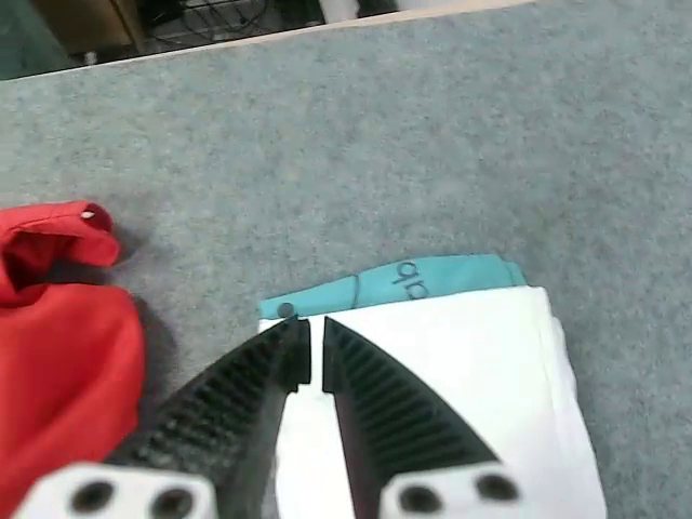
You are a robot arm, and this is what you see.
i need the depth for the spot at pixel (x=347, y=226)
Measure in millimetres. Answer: Roughly 333 mm
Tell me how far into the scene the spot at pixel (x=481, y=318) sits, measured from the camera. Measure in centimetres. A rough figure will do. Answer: Roughly 27 cm
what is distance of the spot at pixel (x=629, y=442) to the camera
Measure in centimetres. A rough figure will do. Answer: Roughly 30 cm
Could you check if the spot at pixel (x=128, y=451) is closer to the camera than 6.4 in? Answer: Yes
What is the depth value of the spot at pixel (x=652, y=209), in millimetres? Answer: Roughly 340 mm
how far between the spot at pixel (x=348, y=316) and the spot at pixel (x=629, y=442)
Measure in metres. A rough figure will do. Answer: Roughly 0.19 m
